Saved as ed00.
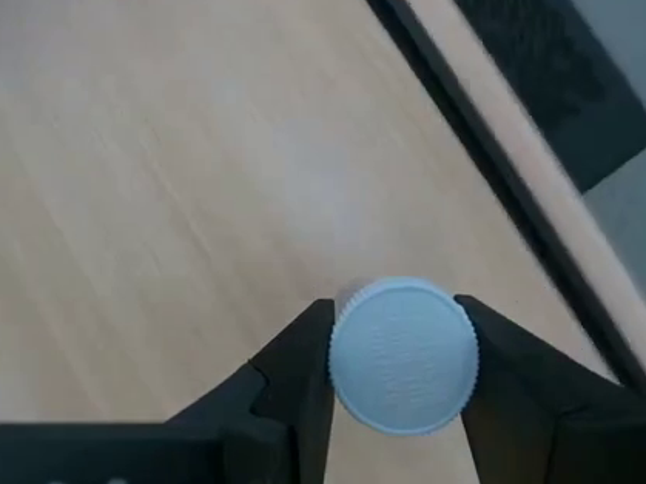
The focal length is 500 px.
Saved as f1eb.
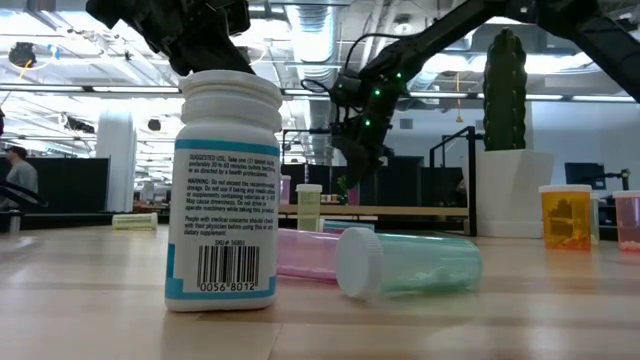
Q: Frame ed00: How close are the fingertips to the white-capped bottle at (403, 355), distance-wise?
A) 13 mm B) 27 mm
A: B
